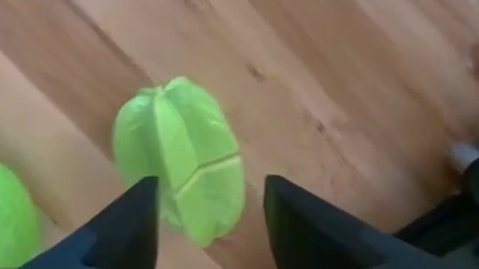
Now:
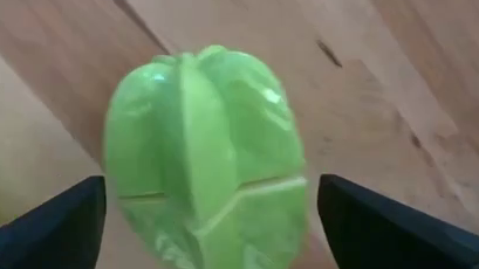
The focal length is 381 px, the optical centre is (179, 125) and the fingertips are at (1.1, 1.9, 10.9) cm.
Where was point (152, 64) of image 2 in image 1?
[138, 96]
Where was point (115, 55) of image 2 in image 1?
[113, 83]
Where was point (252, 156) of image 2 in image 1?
[204, 147]
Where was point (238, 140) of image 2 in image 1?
[194, 139]
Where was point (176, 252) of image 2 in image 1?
[166, 211]
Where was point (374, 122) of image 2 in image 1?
[290, 115]
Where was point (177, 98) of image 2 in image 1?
[153, 119]
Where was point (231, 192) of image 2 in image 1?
[193, 170]
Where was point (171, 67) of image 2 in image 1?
[149, 97]
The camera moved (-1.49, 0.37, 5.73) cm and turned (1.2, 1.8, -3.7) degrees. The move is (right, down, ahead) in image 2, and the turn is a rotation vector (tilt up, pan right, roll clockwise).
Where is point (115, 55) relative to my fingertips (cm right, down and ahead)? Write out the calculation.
Same point in image 1: (113, 83)
Lens distortion: small
Without the rotation = (113, 83) rotated by (-1.2, -1.8, 3.7) degrees = (103, 86)
Disparity in y = 86 - 55 = 31 px
Pixels from centre = 86 - 125 = -39 px
Depth = (focal length × move down - pixels from centre × move ahead) / disparity = (381 × 0.37 - (-39) × 5.73) / 31 = (140.97 - (-223.47)) / 31 = 364.44 / 31 = 11.8 cm
Right of the camera = (x - centre x) × depth / focal length = (115 - 179) × 11.8 / 381 = -2.0 cm
Down from the camera = (y - centre y) × depth / focal length = (55 - 125) × 11.8 / 381 = -2.2 cm
Offset = (right, down, depth) - fingertips = (-2.0, -2.2, 11.8) - (1.1, 1.9, 10.9) = (-3.1, -4.1, 0.9) cm
Would closing now pinch that exact spot? no
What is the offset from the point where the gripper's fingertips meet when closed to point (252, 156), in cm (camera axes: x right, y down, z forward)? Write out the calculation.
Same point in image 1: (204, 147)
Lens distortion: small
Without the rotation = (204, 147) rotated by (-1.2, -1.8, 3.7) degrees = (190, 156)
Disparity in x = 190 - 252 = -62 px
Pixels from centre = 190 - 179 = 11 px
Depth = (focal length × move right - pixels from centre × move ahead) / disparity = (381 × (-1.49) - 11 × 5.73) / (-62) = (-567.69 - 63.03) / (-62) = -630.72 / (-62) = 10.2 cm
Right of the camera = (x - centre x) × depth / focal length = (252 - 179) × 10.2 / 381 = 2.0 cm
Down from the camera = (y - centre y) × depth / focal length = (156 - 125) × 10.2 / 381 = 0.8 cm
Offset = (right, down, depth) - fingertips = (2.0, 0.8, 10.2) - (1.1, 1.9, 10.9) = (0.9, -1.1, -0.7) cm
Would closing now pinch that exact spot? maybe
